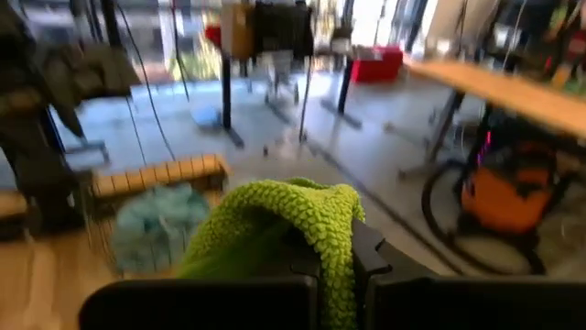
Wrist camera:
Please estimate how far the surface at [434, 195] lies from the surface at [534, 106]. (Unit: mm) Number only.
992
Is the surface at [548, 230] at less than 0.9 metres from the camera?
no
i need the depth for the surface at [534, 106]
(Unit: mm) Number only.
1522
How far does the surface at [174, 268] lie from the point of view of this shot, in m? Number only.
0.597
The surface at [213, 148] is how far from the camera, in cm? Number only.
264.8
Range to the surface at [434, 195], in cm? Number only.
233.8
